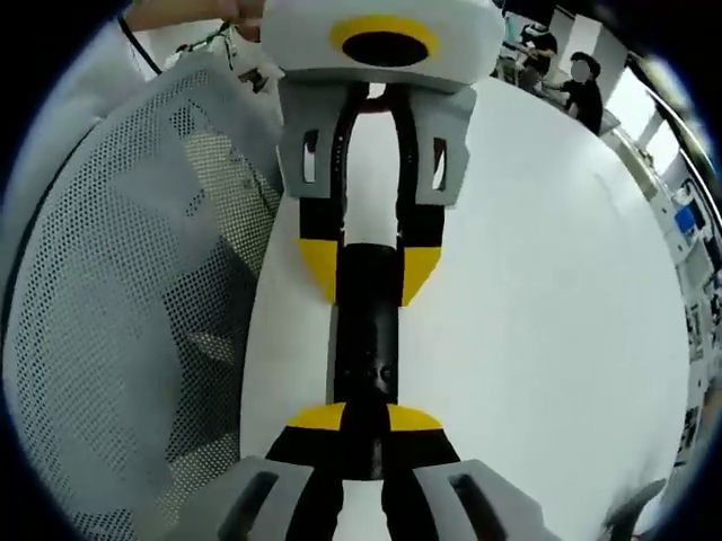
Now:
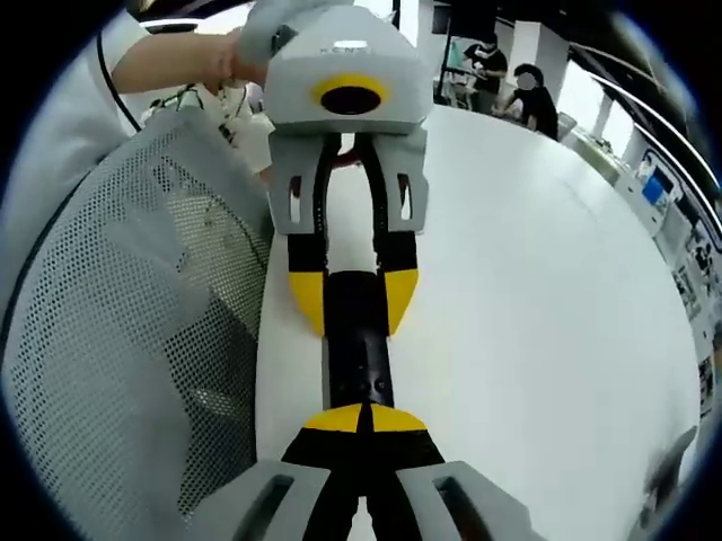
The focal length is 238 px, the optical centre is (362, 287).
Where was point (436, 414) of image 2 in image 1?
[431, 403]
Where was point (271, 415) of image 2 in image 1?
[268, 380]
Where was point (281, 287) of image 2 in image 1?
[289, 248]
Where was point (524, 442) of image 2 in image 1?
[508, 447]
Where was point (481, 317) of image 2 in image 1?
[496, 311]
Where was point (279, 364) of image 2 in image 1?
[282, 329]
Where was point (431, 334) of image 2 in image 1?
[442, 320]
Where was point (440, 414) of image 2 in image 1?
[435, 404]
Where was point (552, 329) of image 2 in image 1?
[562, 339]
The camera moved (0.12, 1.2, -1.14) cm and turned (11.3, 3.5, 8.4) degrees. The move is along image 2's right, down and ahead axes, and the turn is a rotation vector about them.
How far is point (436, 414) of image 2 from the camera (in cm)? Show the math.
Same point in image 1: (431, 403)
Lens distortion: too large to triangulate
Estimated depth ≈ 13.5 cm
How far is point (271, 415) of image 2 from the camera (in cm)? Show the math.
Same point in image 1: (268, 380)
Lens distortion: too large to triangulate
Estimated depth ≈ 13.1 cm
